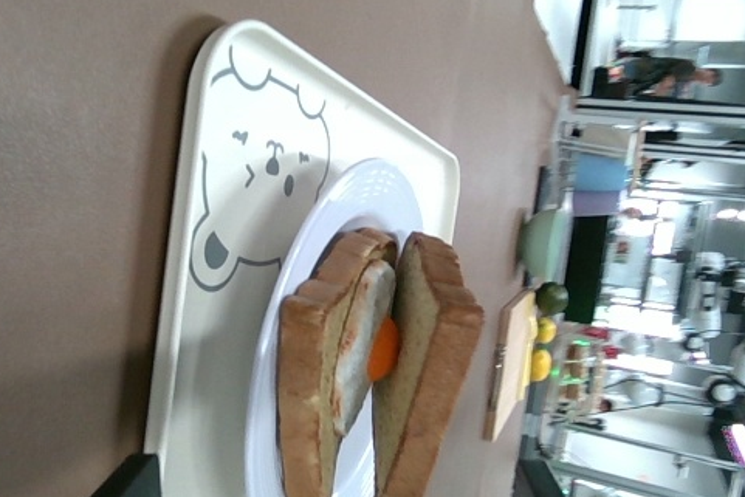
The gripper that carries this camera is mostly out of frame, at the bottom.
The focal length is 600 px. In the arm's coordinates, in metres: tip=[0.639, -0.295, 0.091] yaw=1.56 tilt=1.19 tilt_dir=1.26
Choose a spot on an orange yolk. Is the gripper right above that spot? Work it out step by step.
Orange yolk: at (384, 350)
Where the gripper would land: (77, 414)
Gap right in the picture ≈ 0.128 m
Gap up in the picture ≈ -0.031 m (measured parallel to the ground, though from here the point appears above the landing spot)
Picture right, in the arm's axes = (cos(yaw), sin(yaw)) = (cos(1.56), sin(1.56)) = (0.011, 1.000)
Picture up, in the arm's axes = (-sin(yaw), cos(yaw)) = (-1.000, 0.011)
Move = gap right × picture right + gap up × picture up = 0.128 × (0.011, 1.000) + (-0.031) × (-1.000, 0.011) = (0.032, 0.128) m
New position = tip + move = (0.639, -0.295) + (0.032, 0.128) = (0.671, -0.167) m
Length of the move = √(0.032² + 0.128²) = 0.132 m
Lined up (within 0.02 m)? 0.132 ≥ 0.02, so no
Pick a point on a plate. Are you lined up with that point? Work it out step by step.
Plate: at (375, 195)
Where the gripper would land: (77, 414)
Gap right in the picture ≈ 0.172 m
Gap up in the picture ≈ 0.036 m
Picture right, in the arm's axes = (cos(yaw), sin(yaw)) = (cos(1.56), sin(1.56)) = (0.011, 1.000)
Picture up, in the arm's axes = (-sin(yaw), cos(yaw)) = (-1.000, 0.011)
Move = gap right × picture right + gap up × picture up = 0.172 × (0.011, 1.000) + 0.036 × (-1.000, 0.011) = (-0.034, 0.172) m
New position = tip + move = (0.639, -0.295) + (-0.034, 0.172) = (0.605, -0.123) m
Length of the move = √((-0.034)² + 0.172²) = 0.175 m
Lined up (within 0.02 m)? 0.175 ≥ 0.02, so no
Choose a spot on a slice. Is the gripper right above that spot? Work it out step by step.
Slice: at (437, 315)
Where the gripper would land: (77, 414)
Gap right in the picture ≈ 0.104 m
Gap up in the picture ≈ 0.006 m
Picture right, in the arm's axes = (cos(yaw), sin(yaw)) = (cos(1.56), sin(1.56)) = (0.011, 1.000)
Picture up, in the arm's axes = (-sin(yaw), cos(yaw)) = (-1.000, 0.011)
Move = gap right × picture right + gap up × picture up = 0.104 × (0.011, 1.000) + 0.006 × (-1.000, 0.011) = (-0.005, 0.104) m
New position = tip + move = (0.639, -0.295) + (-0.005, 0.104) = (0.634, -0.191) m
Length of the move = √((-0.005)² + 0.104²) = 0.104 m
Lined up (within 0.02 m)? 0.104 ≥ 0.02, so no
